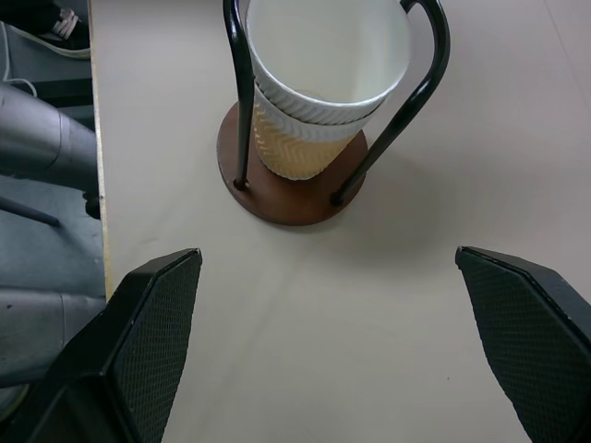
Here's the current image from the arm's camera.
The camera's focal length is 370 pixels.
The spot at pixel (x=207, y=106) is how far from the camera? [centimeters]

The distance between the camera and the spot at pixel (x=207, y=106) comes out to 26.2 cm.

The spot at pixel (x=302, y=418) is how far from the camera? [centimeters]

The distance between the camera and the spot at pixel (x=302, y=418) comes out to 22.3 cm.

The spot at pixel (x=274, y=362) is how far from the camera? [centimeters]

The distance between the camera and the spot at pixel (x=274, y=362) comes out to 22.9 cm.

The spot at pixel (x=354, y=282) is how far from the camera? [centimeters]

The distance between the camera and the spot at pixel (x=354, y=282) comes out to 25.0 cm.

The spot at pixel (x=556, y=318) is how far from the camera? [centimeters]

The distance between the camera and the spot at pixel (x=556, y=318) comes out to 6.5 cm.

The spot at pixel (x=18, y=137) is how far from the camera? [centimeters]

The distance between the camera and the spot at pixel (x=18, y=137) comes out to 39.8 cm.

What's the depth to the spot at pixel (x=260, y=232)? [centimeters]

Measured from the camera, the spot at pixel (x=260, y=232) is 24.7 cm away.

